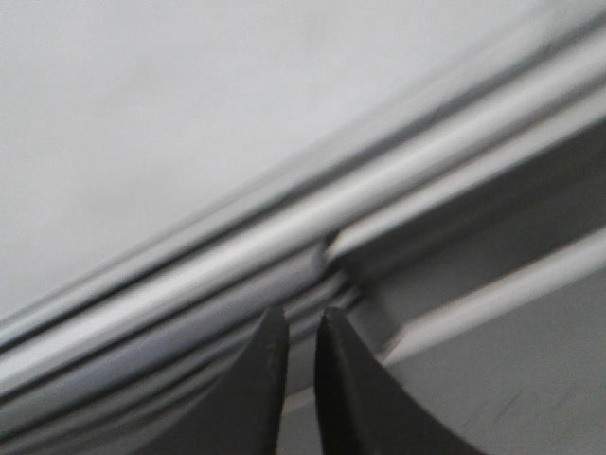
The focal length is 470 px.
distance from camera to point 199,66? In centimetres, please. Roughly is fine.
20

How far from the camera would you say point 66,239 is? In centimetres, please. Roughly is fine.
25

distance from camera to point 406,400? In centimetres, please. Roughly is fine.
8

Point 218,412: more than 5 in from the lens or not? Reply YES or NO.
NO

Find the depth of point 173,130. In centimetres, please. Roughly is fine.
22

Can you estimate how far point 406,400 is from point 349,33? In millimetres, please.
171

